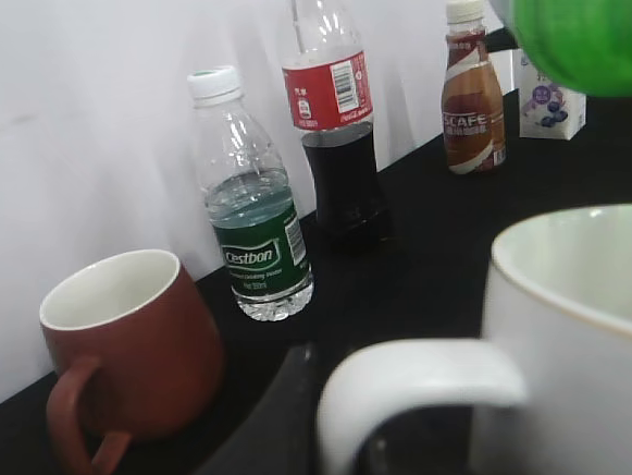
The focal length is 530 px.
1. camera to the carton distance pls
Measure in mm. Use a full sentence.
Along the camera's viewing axis, the carton is 502 millimetres out.
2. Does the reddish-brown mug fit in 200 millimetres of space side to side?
yes
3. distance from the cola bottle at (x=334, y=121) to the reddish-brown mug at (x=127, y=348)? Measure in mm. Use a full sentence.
The segment joining the cola bottle at (x=334, y=121) and the reddish-brown mug has a length of 194 millimetres.
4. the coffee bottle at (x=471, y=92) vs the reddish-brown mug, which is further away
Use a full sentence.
Checking the coffee bottle at (x=471, y=92) against the reddish-brown mug, the farther from the camera turns out to be the coffee bottle.
